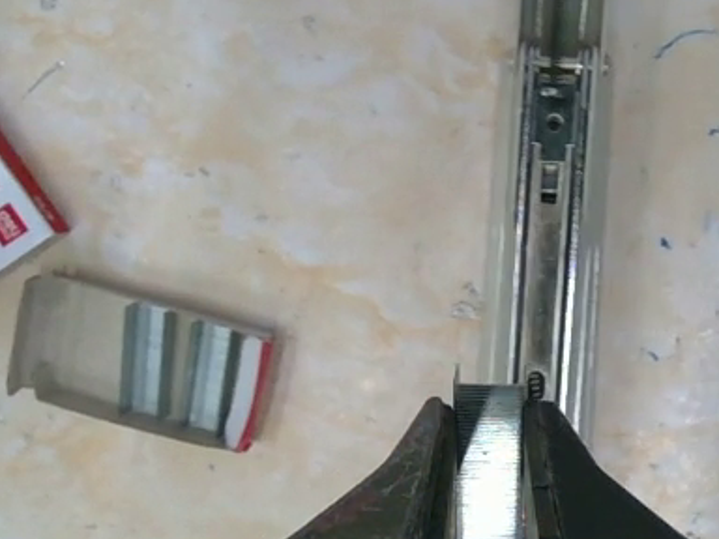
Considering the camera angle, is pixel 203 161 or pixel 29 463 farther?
pixel 29 463

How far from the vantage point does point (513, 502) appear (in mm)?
126

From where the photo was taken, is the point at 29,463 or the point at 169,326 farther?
the point at 29,463

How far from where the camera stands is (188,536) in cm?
28.0

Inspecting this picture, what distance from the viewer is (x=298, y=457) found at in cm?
26.7

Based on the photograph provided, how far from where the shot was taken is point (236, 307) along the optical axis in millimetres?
264

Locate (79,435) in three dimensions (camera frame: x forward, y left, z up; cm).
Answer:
(28.4, 8.9, -5.5)

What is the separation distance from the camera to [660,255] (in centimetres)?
23.1

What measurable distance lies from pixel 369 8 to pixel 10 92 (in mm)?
114

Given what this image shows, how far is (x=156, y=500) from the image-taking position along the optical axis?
281 millimetres

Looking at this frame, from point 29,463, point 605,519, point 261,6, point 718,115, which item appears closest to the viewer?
point 605,519

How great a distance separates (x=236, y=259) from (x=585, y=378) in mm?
113

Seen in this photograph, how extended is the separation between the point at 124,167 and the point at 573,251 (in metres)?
0.142

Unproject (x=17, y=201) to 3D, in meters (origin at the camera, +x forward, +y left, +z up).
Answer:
(0.265, 0.099, 0.020)

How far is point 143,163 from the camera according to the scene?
26.6cm

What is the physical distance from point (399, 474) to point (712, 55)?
17.4 cm

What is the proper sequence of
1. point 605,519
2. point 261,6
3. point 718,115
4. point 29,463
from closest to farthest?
point 605,519
point 718,115
point 261,6
point 29,463

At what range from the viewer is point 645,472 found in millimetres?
240

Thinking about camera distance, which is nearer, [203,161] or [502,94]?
[502,94]

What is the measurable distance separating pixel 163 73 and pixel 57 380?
0.102 meters

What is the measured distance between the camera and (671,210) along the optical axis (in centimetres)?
22.8

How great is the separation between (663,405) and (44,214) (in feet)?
0.645

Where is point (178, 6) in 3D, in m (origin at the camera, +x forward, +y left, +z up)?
(0.256, 0.051, 0.077)
